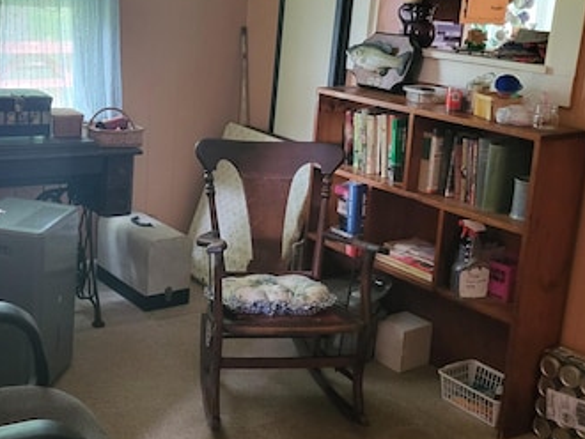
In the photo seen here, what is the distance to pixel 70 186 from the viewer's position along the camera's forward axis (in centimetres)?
354

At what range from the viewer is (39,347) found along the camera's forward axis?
74.7 inches

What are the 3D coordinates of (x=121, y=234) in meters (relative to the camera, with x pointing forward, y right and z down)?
(3.77, -0.79, 0.07)

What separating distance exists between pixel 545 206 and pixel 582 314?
43 centimetres

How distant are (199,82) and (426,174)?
1.51 m

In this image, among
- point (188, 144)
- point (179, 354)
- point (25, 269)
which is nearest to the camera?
point (25, 269)

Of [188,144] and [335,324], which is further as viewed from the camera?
[188,144]

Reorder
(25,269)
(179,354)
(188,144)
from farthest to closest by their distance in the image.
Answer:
1. (188,144)
2. (179,354)
3. (25,269)

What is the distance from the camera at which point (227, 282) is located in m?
2.99

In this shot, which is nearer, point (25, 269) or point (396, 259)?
point (25, 269)

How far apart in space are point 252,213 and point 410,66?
0.88m

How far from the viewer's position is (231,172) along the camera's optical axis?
13.2 feet

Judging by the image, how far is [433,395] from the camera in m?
3.25

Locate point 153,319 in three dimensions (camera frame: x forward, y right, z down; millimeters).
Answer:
(3634, -616, 442)

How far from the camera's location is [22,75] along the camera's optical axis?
11.7ft

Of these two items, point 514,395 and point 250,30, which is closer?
point 514,395

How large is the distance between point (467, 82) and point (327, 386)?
1.29 meters

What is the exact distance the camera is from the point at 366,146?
3.40 meters

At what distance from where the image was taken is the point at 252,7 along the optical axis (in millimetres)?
4280

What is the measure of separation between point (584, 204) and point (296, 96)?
156cm

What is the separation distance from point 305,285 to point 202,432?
2.06 feet

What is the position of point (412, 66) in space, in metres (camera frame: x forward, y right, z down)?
(3.42, 0.49, -0.63)

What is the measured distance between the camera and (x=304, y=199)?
3.36 meters
